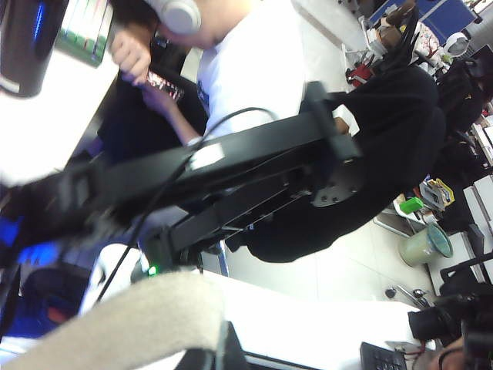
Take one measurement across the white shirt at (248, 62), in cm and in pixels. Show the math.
Real size ≈ 28.2 cm
Endpoints: (199, 70), (303, 54)
Size in the image = √((303 - 199)² + (70 - 54)²) = 105 px
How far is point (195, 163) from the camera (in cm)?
30.7
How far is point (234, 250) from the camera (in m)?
1.223
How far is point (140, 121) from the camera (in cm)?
107.0
